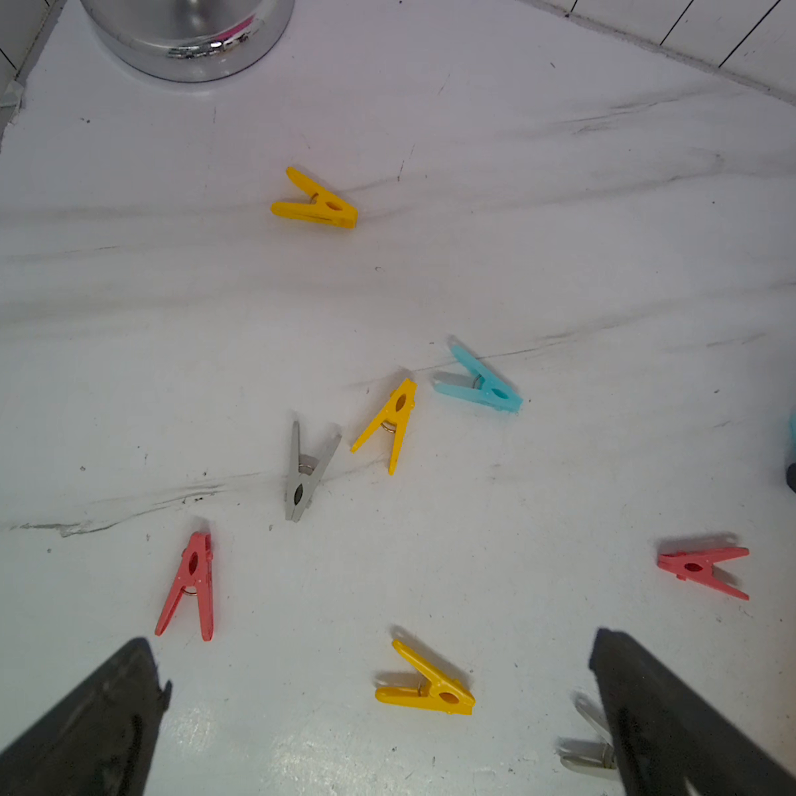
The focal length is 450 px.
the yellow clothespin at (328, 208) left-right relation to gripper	left
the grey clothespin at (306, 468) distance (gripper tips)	18 cm
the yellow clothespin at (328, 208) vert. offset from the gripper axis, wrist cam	up: 6 cm
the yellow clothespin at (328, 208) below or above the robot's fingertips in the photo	above
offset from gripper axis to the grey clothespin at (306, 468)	left: 3 cm, down: 7 cm
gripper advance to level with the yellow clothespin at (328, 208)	25 cm
